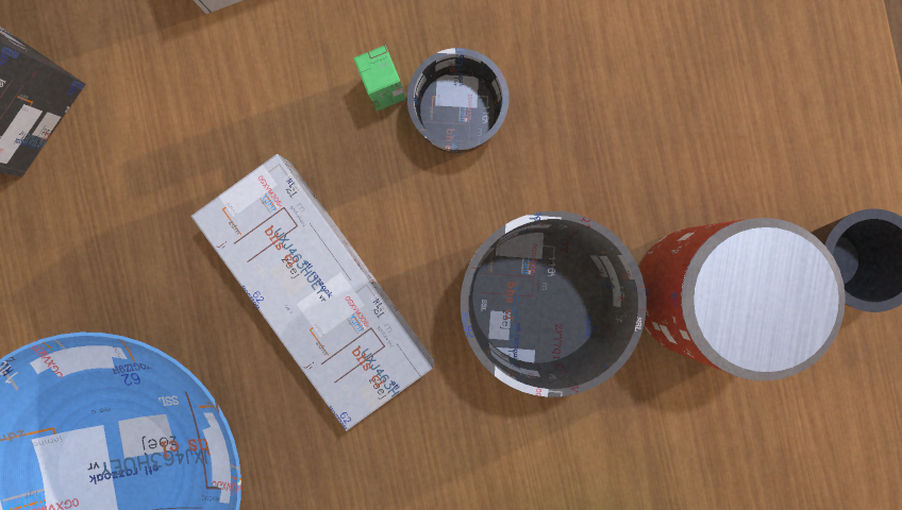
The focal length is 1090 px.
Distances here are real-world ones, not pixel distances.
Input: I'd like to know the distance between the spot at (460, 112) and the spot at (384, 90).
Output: around 5.5 centimeters
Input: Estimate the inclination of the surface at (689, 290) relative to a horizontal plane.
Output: around 43°
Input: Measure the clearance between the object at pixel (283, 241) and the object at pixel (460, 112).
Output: around 6.0 centimeters
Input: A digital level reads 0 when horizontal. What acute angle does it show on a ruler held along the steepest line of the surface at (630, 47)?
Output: around 0°
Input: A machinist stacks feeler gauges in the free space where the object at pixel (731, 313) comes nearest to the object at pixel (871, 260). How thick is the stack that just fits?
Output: around 1.3 centimeters
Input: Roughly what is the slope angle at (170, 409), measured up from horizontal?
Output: around 41°
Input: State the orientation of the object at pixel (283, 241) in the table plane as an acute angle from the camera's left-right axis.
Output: around 54°
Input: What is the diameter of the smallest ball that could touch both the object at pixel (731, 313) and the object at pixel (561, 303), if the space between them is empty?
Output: around 0.9 centimeters
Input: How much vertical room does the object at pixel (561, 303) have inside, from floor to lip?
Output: around 8.4 centimeters
